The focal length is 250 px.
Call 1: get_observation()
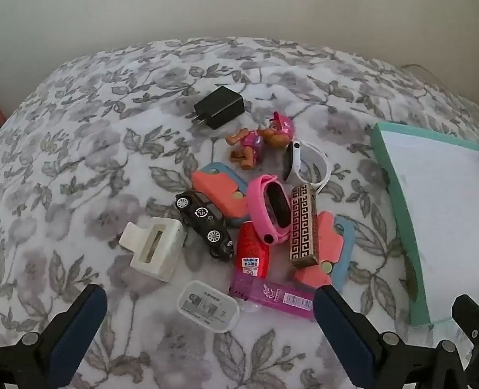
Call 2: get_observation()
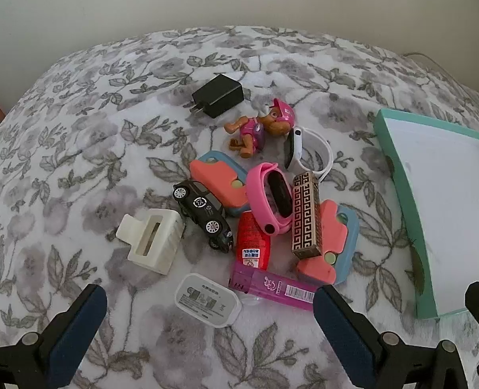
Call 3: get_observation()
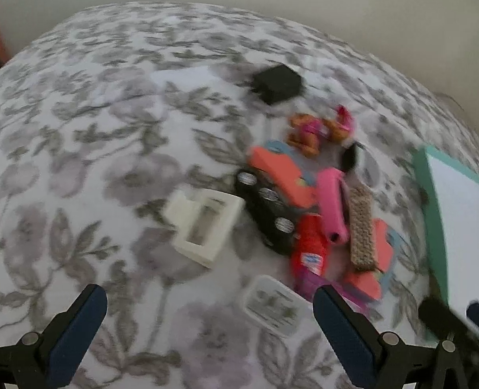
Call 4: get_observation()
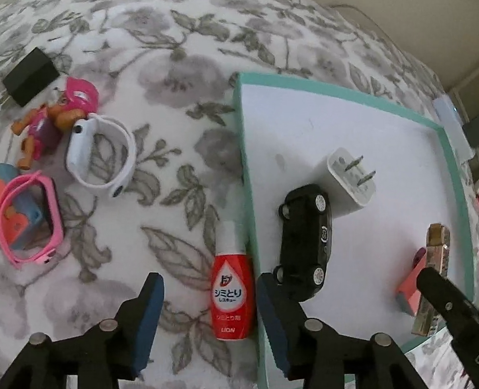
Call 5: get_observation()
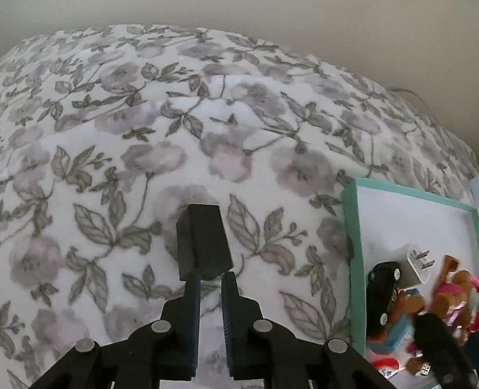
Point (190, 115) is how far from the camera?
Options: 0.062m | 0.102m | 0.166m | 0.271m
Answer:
0.271m
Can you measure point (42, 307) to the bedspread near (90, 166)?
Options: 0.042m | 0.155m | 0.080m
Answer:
0.155m
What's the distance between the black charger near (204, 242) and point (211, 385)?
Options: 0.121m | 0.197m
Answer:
0.121m
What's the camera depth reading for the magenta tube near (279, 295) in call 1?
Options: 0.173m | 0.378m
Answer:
0.173m
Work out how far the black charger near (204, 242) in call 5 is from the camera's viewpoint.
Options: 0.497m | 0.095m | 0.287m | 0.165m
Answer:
0.165m
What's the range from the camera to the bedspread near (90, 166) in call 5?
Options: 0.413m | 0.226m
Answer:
0.226m
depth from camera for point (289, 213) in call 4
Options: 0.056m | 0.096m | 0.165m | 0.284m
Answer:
0.165m
